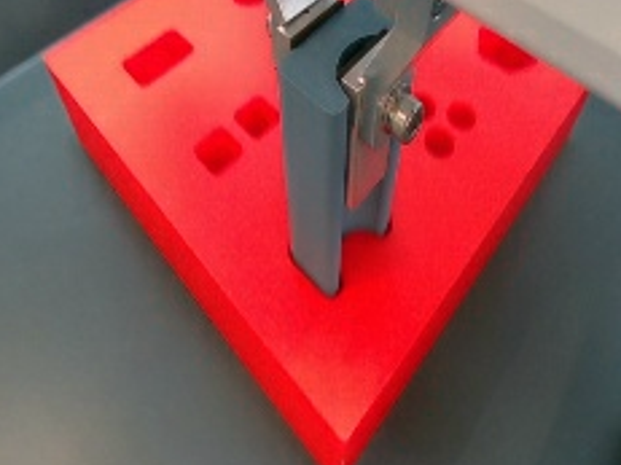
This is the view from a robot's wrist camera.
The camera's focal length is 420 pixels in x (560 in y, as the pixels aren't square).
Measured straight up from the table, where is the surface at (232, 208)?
1.9 in
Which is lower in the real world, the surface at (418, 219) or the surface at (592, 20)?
the surface at (418, 219)
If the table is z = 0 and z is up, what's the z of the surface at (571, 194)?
0.0 in
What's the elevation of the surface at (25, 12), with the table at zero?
0.9 in
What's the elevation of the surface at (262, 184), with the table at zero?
1.9 in
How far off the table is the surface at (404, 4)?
5.3 in
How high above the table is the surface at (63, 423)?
0.0 in
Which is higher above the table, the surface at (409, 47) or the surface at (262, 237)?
the surface at (409, 47)
